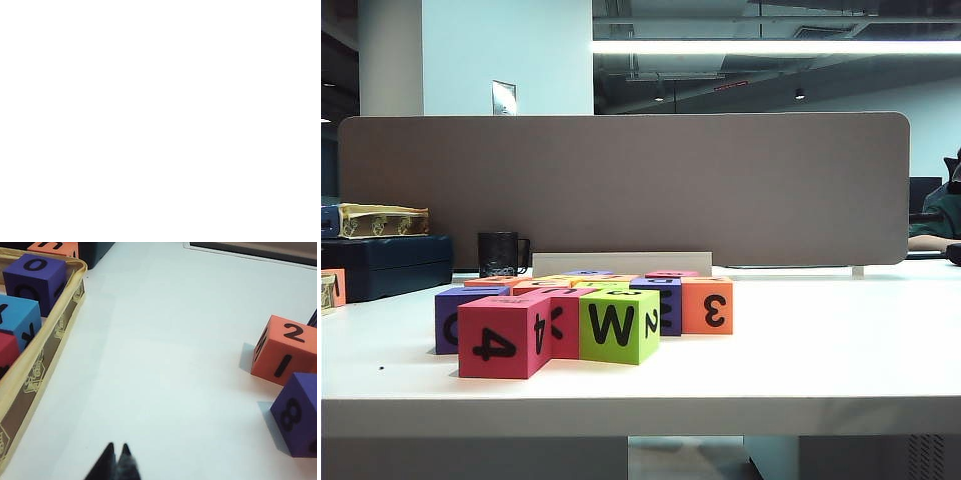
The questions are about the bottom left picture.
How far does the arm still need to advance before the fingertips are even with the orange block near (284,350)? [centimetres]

around 17.8 centimetres

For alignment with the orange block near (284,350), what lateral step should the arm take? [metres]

0.144 metres right

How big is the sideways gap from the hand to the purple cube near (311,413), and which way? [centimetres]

13.4 centimetres right

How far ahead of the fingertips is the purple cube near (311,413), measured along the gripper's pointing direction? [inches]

around 4.0 inches

